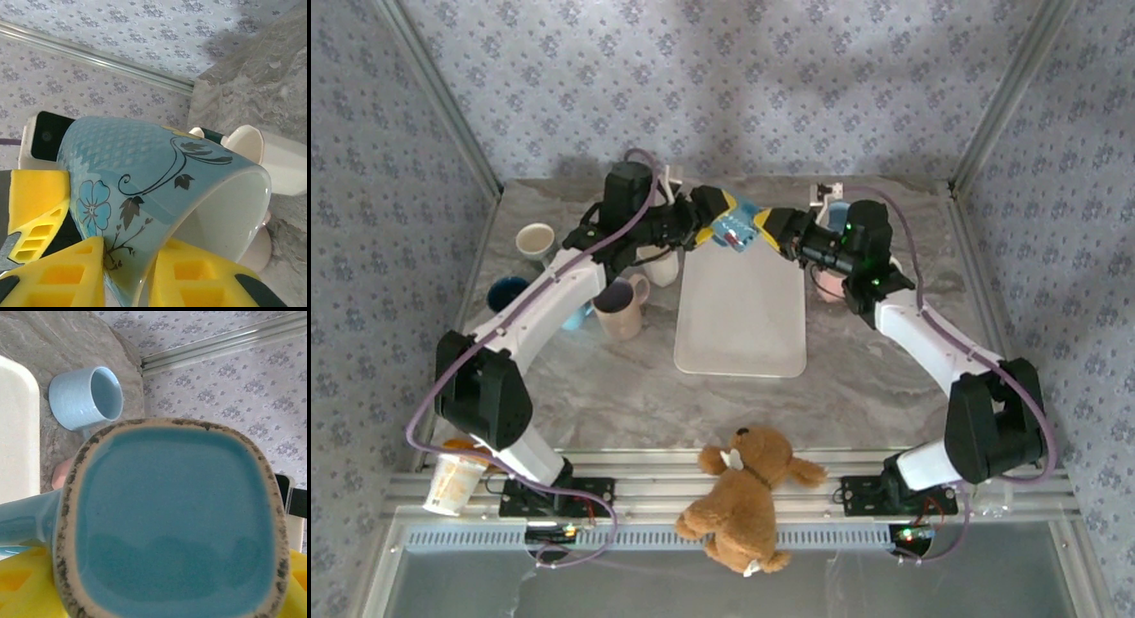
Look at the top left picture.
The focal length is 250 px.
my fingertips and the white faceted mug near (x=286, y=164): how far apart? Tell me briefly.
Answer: roughly 28.5 cm
